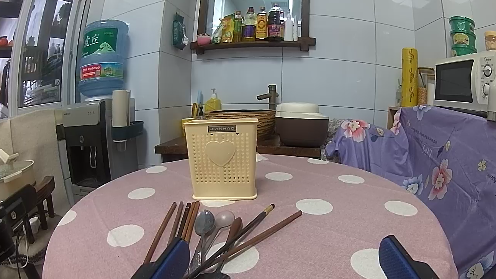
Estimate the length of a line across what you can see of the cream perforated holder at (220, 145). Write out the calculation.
Actual size ≈ 13.1 cm
Edge pixels: (188, 159), (255, 159)
Size in pixels = 255 − 188 = 67 px
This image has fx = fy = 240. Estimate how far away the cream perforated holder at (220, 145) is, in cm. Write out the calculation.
Depth = focal length × actual size ÷ size in pixels = 240 × 13.1 ÷ 67 = 46.9 cm
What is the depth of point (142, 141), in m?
1.085
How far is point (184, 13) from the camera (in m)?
1.109
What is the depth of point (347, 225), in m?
0.373
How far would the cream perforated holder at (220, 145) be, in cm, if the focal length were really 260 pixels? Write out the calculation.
Depth = focal length × actual size ÷ size in pixels = 260 × 13.1 ÷ 67 = 50.8 cm
